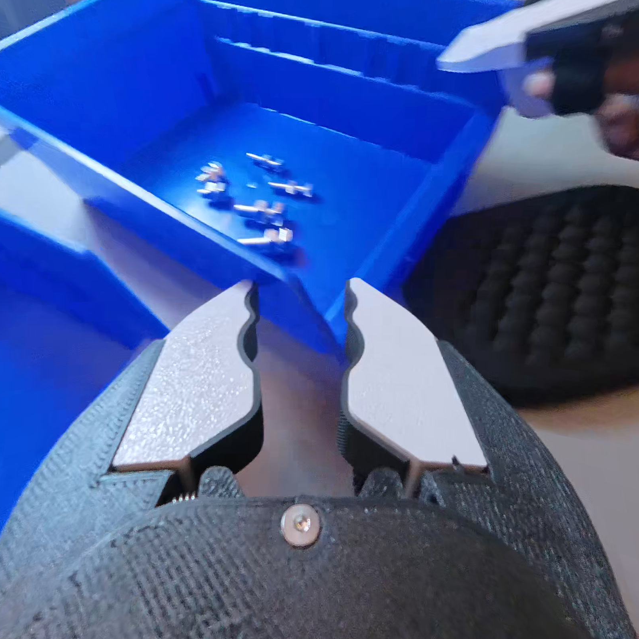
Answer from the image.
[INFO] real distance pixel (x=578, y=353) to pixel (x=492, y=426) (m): 0.139
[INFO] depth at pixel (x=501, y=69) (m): 0.184
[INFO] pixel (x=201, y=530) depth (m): 0.050
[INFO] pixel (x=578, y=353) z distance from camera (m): 0.174
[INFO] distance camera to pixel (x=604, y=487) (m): 0.165
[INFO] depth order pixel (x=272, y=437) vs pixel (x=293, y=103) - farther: pixel (x=293, y=103)
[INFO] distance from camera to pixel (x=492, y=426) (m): 0.073
